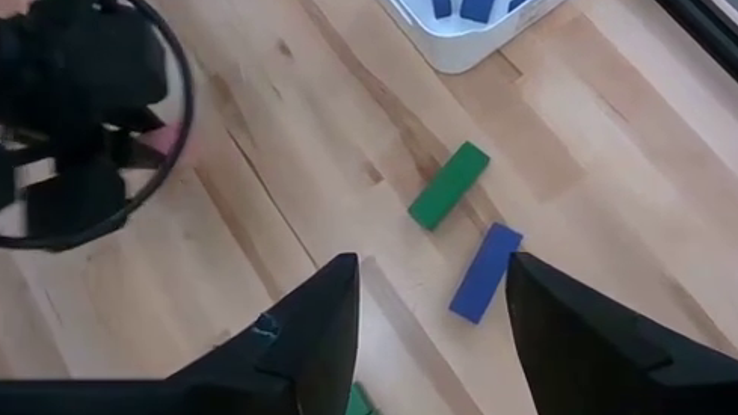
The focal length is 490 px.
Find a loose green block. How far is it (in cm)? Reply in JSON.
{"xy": [448, 186], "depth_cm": 38.4}
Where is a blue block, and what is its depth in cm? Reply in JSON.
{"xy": [486, 272], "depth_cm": 36.7}
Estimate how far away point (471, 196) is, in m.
0.394
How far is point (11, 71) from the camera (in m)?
0.255
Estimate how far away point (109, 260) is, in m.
0.423
